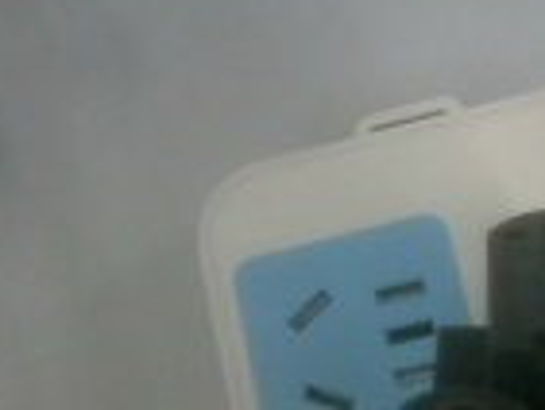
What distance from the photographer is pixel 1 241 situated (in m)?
0.179

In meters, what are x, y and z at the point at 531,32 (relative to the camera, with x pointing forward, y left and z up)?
(0.154, -0.049, 0.033)

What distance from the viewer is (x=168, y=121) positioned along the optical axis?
0.173m

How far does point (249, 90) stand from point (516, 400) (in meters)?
0.105

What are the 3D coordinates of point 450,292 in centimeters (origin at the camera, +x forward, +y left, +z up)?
(12.5, -2.7, -1.3)

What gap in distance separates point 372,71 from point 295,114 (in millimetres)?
17

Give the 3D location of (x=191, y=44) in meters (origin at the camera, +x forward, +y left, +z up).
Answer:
(0.173, 0.015, 0.031)

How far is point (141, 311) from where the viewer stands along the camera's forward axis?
17.0cm

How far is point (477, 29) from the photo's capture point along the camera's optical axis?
0.517ft

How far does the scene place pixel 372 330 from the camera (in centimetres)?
12.8

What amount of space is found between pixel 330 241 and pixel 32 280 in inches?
2.78

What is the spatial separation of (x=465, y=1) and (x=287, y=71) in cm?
3.7

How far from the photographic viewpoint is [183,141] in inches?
6.76

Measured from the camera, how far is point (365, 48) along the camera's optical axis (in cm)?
16.3

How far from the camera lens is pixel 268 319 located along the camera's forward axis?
0.435 feet

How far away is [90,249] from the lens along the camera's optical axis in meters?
0.174

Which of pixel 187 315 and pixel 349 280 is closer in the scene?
pixel 349 280

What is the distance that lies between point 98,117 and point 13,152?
0.018m

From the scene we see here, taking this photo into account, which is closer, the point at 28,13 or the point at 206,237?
the point at 206,237

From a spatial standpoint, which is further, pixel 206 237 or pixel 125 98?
pixel 125 98

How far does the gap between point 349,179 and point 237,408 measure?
3.9 cm
